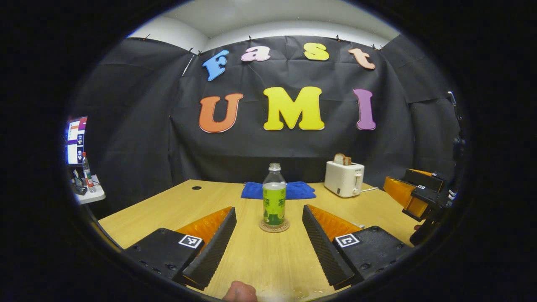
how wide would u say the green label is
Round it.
0.05 m.
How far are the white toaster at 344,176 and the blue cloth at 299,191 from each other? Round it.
0.20 m.
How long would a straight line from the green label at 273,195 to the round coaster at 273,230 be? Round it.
0.11 m.
